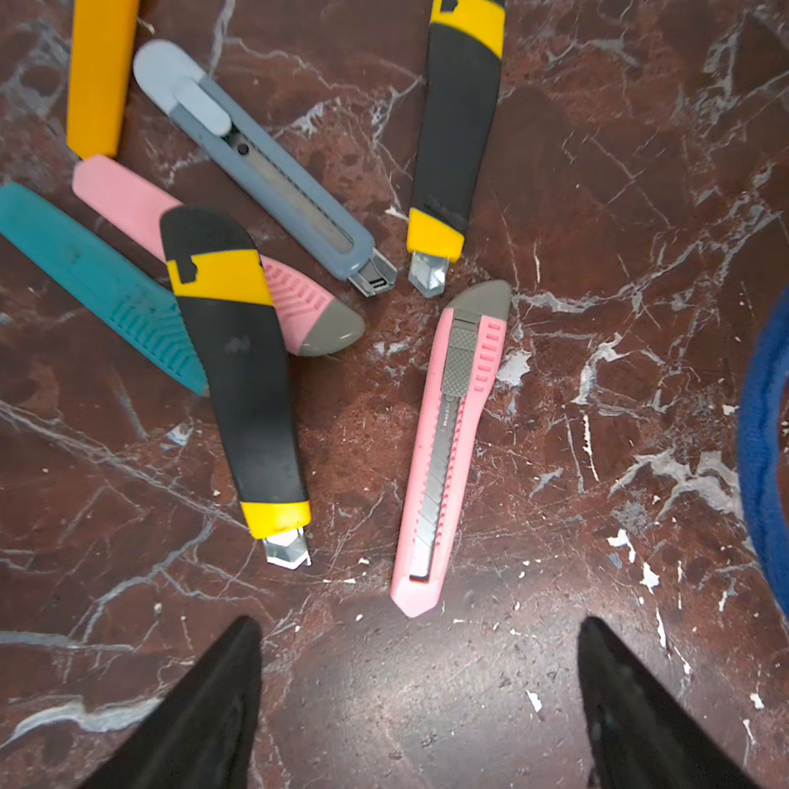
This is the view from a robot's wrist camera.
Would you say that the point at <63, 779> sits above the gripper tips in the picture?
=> nope
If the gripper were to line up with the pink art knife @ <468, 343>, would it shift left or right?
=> right
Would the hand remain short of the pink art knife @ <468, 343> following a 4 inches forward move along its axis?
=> yep
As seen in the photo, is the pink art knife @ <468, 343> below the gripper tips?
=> nope
